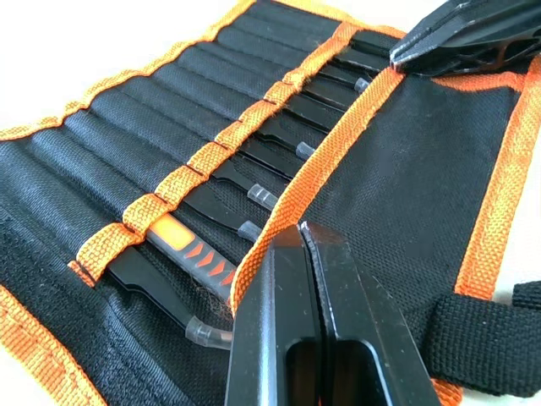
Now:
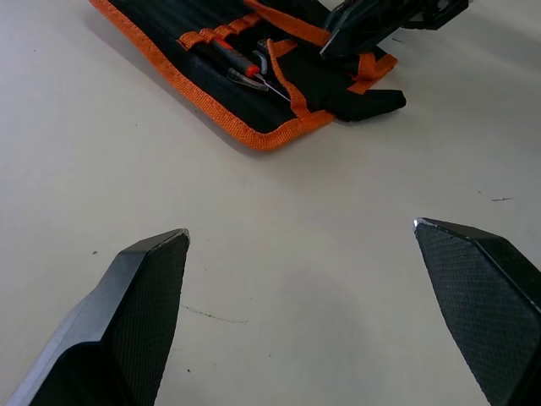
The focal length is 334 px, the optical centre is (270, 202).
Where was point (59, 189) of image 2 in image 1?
out of view
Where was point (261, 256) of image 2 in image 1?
out of view
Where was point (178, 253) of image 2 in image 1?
on the gripper
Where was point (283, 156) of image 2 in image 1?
out of view
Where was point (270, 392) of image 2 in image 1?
out of view
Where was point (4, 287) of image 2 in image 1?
out of view
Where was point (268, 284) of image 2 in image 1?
out of view
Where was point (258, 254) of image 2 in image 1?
out of view
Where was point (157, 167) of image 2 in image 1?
out of view
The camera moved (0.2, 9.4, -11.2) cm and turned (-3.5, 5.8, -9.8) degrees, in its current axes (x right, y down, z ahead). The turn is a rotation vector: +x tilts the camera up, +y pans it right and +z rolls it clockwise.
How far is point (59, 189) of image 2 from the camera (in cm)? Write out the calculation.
Match in image 1: out of view, so can't triangulate
Depth by eye ~ 15.8 cm
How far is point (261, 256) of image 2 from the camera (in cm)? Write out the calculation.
Match in image 1: out of view, so can't triangulate
Depth by eye ~ 15.5 cm
